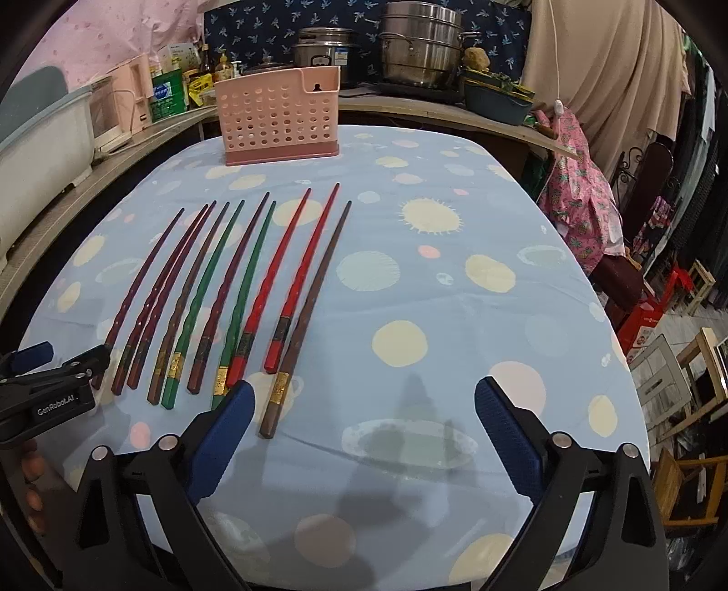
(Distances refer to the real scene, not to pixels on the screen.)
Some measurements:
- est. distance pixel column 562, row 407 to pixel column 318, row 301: 18.9 cm
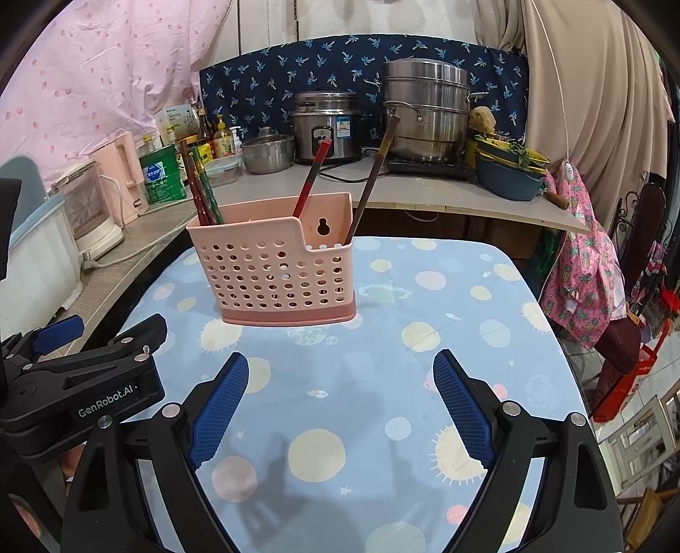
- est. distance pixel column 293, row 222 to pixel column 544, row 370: 33.8 cm
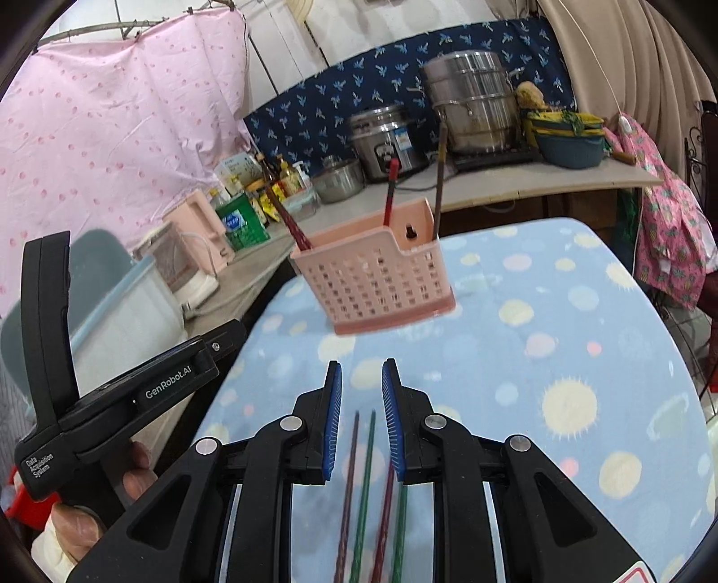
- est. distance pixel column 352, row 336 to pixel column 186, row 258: 56.9 cm
